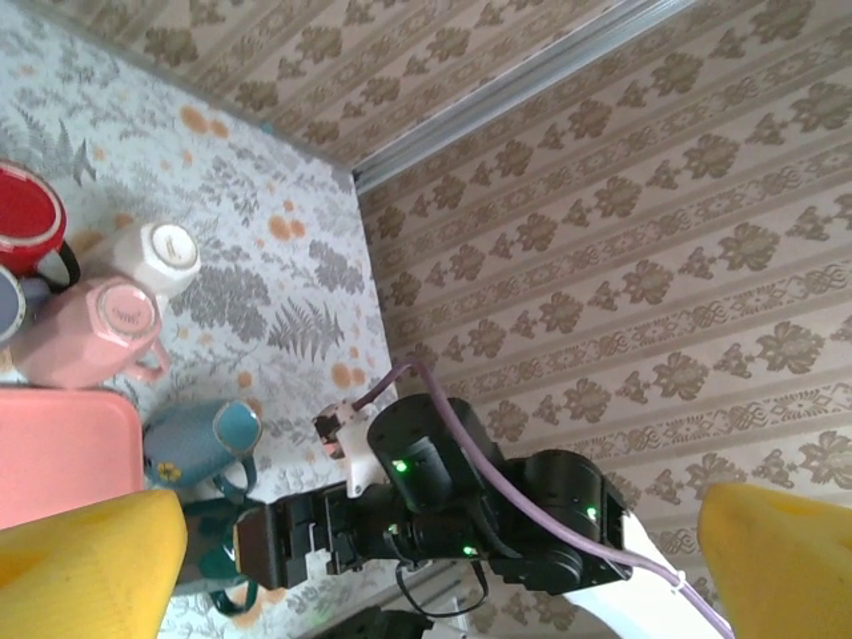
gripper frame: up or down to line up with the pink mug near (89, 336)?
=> Move down.
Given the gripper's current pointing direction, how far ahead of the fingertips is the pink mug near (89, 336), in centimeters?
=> Approximately 28.3 cm.
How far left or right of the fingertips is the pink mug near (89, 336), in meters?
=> Roughly 0.267 m to the left.
